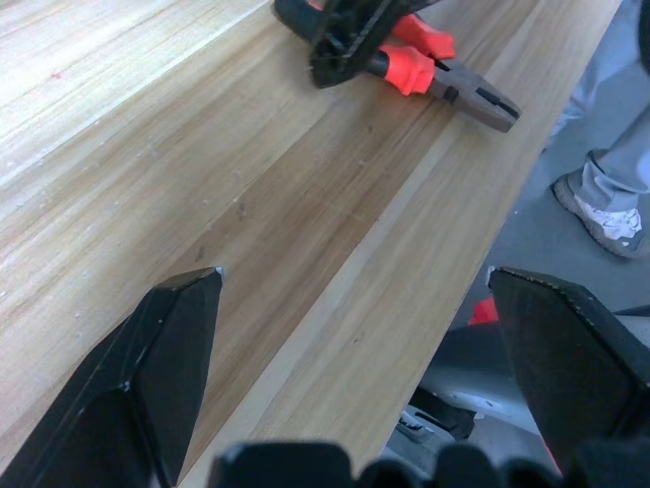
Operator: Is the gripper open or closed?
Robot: Open
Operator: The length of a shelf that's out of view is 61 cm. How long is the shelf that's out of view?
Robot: The shelf is 61 cm long.
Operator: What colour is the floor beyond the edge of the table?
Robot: Grey
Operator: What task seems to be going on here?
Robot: The gripper seems to be reaching over a wooden table to pick up a hand tool.
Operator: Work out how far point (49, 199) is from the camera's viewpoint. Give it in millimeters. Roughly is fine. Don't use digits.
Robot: One hundred sixty-two millimetres.
